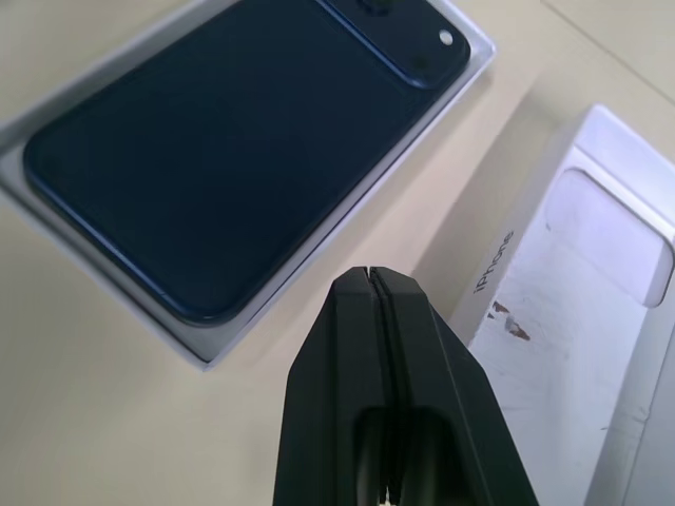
Q: Compared with the spot at pixel (x=606, y=260), is the spot at pixel (x=445, y=365) farther from the camera? Write 1 for yes and 0 for no.
A: 0
Q: Which is the far one, the spot at pixel (x=437, y=62) or the spot at pixel (x=496, y=356)?
A: The spot at pixel (x=437, y=62)
Q: How far into the scene is the spot at pixel (x=398, y=112), counting from the camera in cm? Round it. Say it as you would aloud.
A: Seventeen centimetres
